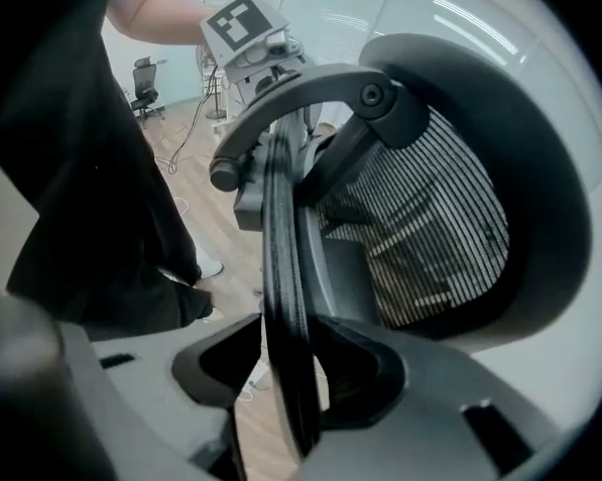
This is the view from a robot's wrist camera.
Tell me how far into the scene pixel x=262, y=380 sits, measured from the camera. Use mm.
792 mm

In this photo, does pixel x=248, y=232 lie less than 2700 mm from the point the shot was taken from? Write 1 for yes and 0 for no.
1

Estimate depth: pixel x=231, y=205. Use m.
1.361 m

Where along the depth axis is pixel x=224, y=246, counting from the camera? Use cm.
115.5 cm

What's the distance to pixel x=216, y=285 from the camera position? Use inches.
39.1 in

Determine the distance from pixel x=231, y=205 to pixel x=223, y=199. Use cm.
11.8 cm

